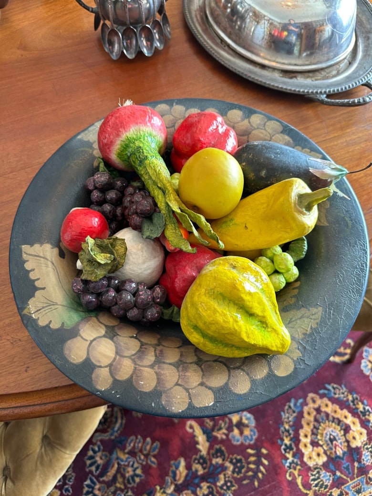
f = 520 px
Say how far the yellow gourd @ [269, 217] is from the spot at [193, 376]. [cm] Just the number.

18.9

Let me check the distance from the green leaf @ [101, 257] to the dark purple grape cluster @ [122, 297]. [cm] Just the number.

4.8

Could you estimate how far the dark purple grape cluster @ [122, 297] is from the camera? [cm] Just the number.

54.7

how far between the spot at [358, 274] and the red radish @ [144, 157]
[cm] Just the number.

27.5

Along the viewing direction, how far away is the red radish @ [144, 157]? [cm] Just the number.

59.6

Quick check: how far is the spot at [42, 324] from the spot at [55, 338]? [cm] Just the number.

2.1

